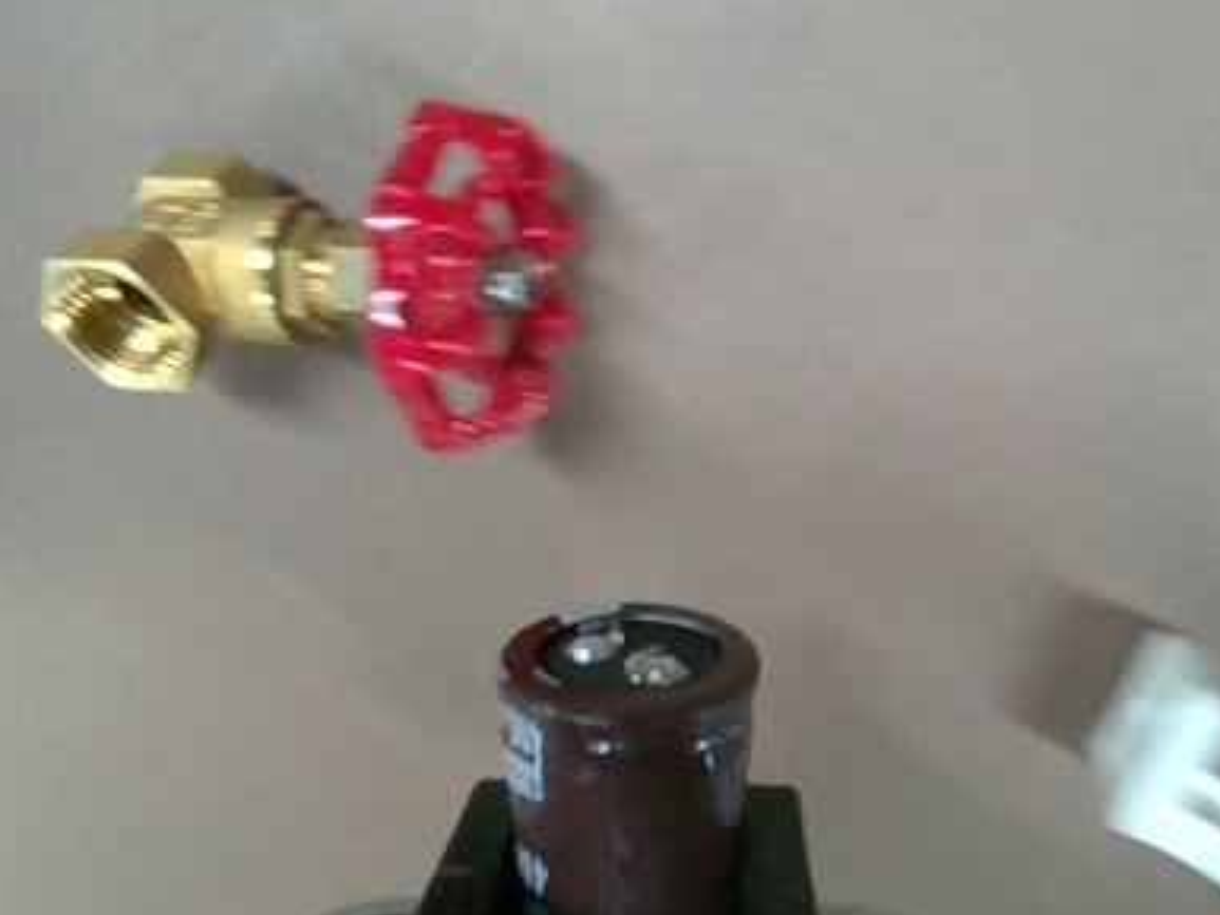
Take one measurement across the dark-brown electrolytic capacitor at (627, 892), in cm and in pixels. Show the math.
True size ≈ 2.4 cm
Edges: (524, 892), (739, 892)
Size in the image = 739 - 524 = 215 px
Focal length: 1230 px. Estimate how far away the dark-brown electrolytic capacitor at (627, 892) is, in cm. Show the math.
Distance = focal length * true size / size in the image = 1230 * 2.4 / 215 = 13.7 cm
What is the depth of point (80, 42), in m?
0.211
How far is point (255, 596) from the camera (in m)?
0.226
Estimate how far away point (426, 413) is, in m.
0.172
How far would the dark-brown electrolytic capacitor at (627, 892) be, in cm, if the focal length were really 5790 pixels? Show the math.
Distance = focal length * true size / size in the image = 5790 * 2.4 / 215 = 64.6 cm
